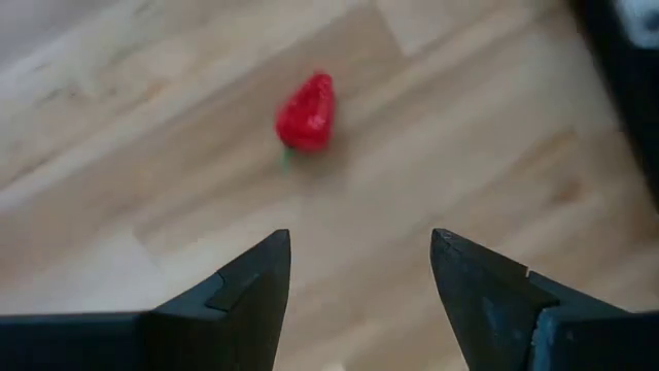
the strawberry at pixel <308, 113> lateral displacement from the gripper axis: Left by 0.9 inches
Own-frame vertical TCP shift toward the strawberry at pixel <308, 113>: Up
